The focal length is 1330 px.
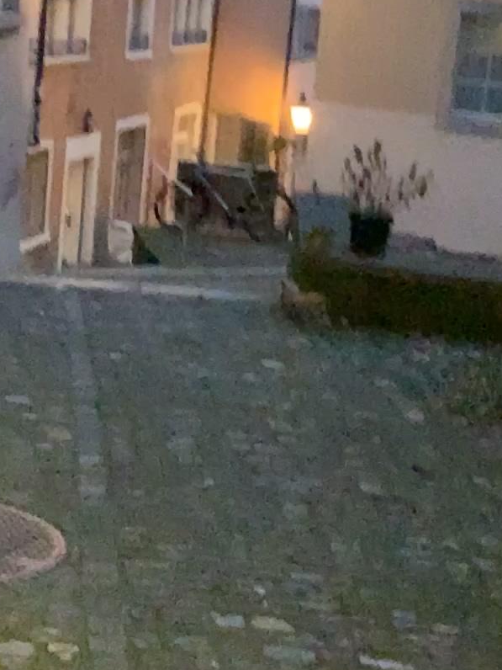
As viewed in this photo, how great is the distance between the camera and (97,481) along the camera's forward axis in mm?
4261

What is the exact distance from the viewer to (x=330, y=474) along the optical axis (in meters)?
4.63

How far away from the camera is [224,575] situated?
3.56m

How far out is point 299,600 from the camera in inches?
136
